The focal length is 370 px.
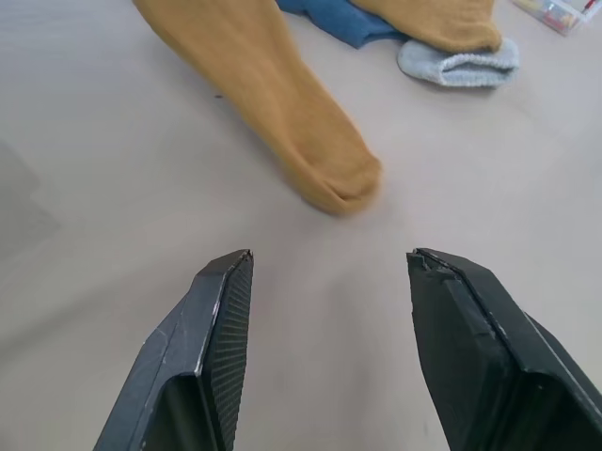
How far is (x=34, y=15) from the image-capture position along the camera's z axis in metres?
0.210

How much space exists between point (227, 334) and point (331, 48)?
260 mm

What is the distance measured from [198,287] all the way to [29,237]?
4.12 inches

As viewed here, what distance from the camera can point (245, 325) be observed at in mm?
88

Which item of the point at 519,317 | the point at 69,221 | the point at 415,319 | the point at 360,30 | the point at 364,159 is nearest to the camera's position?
the point at 519,317

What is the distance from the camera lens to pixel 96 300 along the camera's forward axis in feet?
0.437

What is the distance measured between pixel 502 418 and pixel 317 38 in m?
0.280

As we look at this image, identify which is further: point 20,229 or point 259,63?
point 259,63

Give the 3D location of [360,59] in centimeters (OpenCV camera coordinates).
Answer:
(5.0, -12.6, 27.8)

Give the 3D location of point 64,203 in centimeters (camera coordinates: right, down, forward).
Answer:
(-9.4, -1.0, 15.1)

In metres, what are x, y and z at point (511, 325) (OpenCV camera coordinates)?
(0.037, 0.017, 0.062)

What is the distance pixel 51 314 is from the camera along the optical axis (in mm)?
127

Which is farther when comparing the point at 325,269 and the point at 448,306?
the point at 325,269

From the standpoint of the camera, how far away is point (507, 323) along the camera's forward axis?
0.063m

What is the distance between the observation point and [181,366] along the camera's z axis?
0.060m

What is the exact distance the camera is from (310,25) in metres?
0.286

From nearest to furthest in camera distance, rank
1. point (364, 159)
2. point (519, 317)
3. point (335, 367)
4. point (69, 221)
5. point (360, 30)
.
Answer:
point (519, 317) → point (335, 367) → point (69, 221) → point (364, 159) → point (360, 30)

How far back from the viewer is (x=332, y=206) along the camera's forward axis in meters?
0.178

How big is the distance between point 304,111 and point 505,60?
18.5 centimetres

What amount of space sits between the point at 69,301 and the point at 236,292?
8.5 cm

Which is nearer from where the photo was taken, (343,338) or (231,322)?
(231,322)

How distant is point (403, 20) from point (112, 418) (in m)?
0.323

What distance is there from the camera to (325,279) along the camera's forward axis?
0.502 feet
